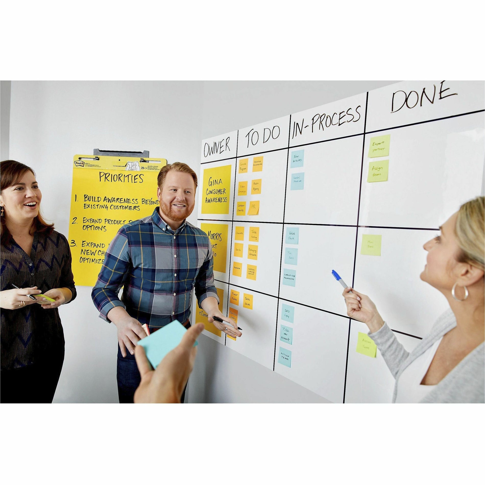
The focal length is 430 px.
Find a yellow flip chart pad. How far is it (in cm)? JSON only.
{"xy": [106, 205], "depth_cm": 220.4}
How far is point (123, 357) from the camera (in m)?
2.134
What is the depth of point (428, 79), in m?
1.725
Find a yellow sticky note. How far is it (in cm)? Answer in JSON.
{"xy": [218, 243], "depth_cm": 255.5}
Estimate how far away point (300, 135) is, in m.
2.178
